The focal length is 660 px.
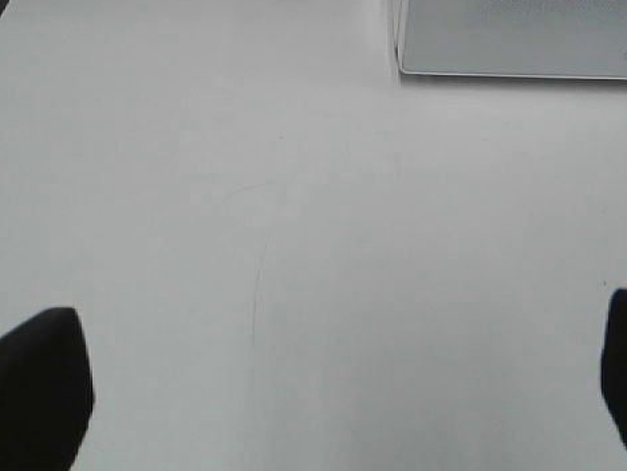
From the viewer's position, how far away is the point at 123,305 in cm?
39.4

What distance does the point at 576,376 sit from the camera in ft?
1.182

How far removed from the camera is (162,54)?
0.540 metres

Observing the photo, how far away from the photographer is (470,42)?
46.8 centimetres

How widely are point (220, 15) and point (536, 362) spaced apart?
1.283 ft

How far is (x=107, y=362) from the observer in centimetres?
37.2

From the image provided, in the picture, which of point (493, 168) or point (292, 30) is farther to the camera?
point (292, 30)

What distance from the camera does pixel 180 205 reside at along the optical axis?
440 millimetres

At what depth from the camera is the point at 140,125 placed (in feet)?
1.604

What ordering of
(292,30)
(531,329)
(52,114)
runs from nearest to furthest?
(531,329) → (52,114) → (292,30)

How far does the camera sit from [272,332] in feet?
1.249

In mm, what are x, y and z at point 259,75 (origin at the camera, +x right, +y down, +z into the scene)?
(-43, -126, 521)

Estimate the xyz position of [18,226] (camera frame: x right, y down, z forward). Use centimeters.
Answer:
(-18.6, -0.7, 43.2)

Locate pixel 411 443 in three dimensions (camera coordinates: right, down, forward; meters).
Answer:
(0.050, 0.105, 0.340)

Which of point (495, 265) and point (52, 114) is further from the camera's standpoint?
point (52, 114)

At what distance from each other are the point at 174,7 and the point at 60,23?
0.312 ft

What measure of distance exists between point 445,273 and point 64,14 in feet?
1.320

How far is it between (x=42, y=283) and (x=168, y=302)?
0.076 m

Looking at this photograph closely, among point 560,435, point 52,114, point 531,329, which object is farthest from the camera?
point 52,114

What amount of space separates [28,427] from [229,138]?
0.387 m

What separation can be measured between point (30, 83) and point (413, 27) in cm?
29.5

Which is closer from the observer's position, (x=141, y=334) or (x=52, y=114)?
(x=141, y=334)

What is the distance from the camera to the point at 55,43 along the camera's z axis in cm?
55.1
